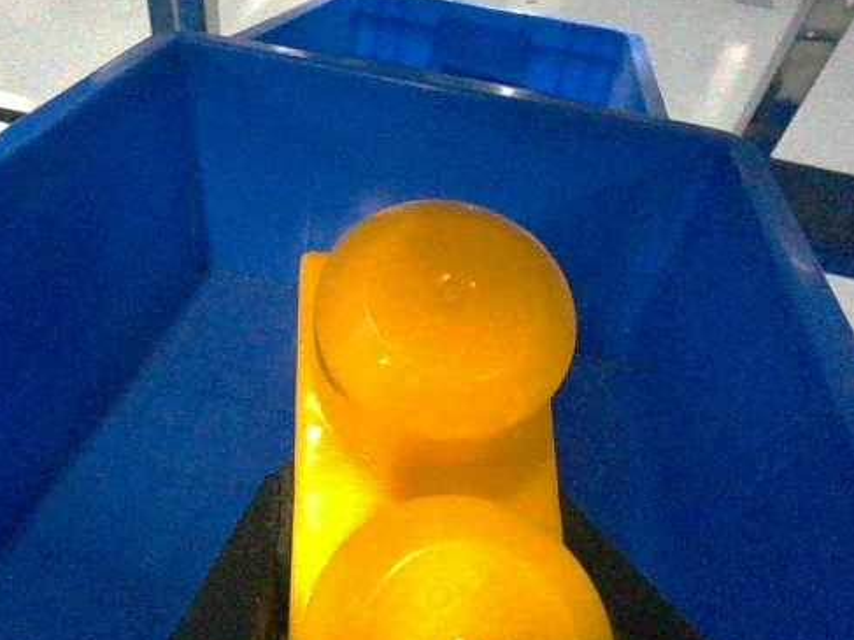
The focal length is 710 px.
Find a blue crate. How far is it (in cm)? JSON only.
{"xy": [588, 64], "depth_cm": 77.5}
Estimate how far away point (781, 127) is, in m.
0.72
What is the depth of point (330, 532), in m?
0.07
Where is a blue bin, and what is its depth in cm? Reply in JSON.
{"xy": [7, 558], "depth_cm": 33.9}
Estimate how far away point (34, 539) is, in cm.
34.9
